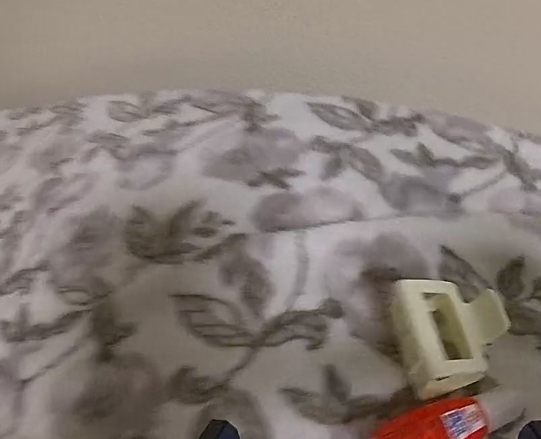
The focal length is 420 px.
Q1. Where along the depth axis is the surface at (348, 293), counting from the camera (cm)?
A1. Around 21.4 centimeters.

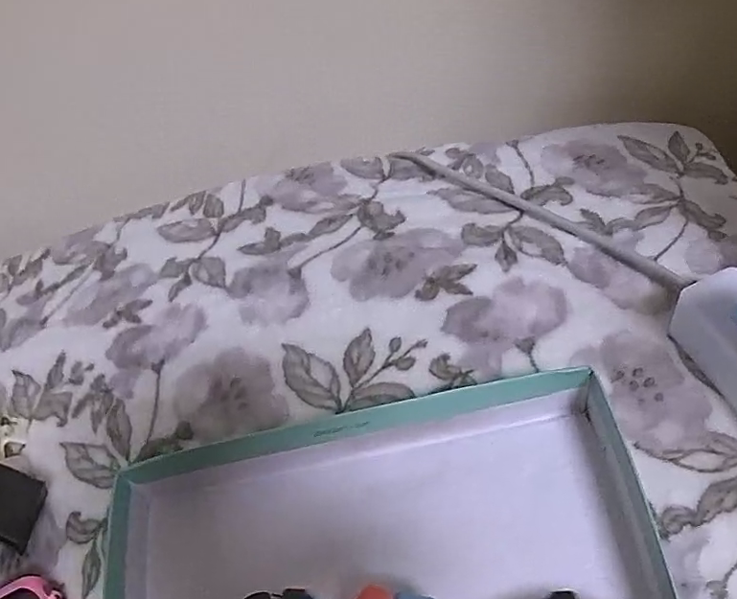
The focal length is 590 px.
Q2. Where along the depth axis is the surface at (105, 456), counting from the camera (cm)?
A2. Around 30.4 centimeters.

